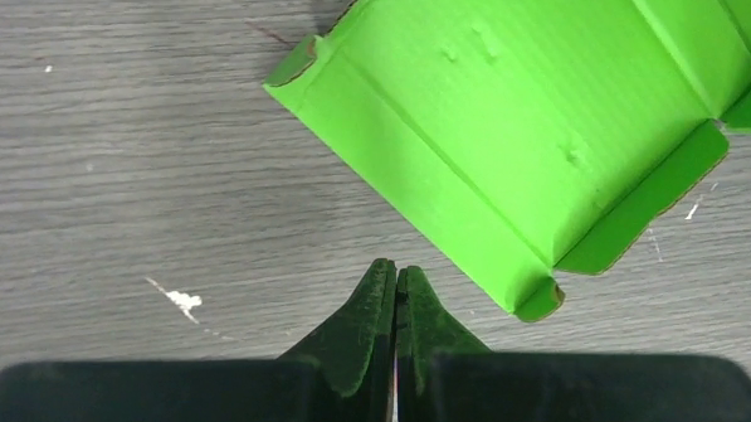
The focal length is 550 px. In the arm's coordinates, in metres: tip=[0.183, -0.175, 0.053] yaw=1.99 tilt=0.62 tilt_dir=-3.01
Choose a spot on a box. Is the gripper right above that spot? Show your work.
Box: at (537, 71)
Spot straight below the gripper: (371, 230)
Gap right in the image ≈ 0.057 m
Gap up in the image ≈ 0.054 m
Image right, in the arm's axes = (cos(yaw), sin(yaw)) = (cos(1.99), sin(1.99)) = (-0.407, 0.913)
Image up, in the arm's axes = (-sin(yaw), cos(yaw)) = (-0.913, -0.407)
Move = gap right × image right + gap up × image up = 0.057 × (-0.407, 0.913) + 0.054 × (-0.913, -0.407) = (-0.073, 0.030) m
New position = tip + move = (0.183, -0.175) + (-0.073, 0.030) = (0.110, -0.145) m
Length of the move = √((-0.073)² + 0.030²) = 0.079 m
Lined up (within 0.02 m)? 0.079 ≥ 0.02, so no
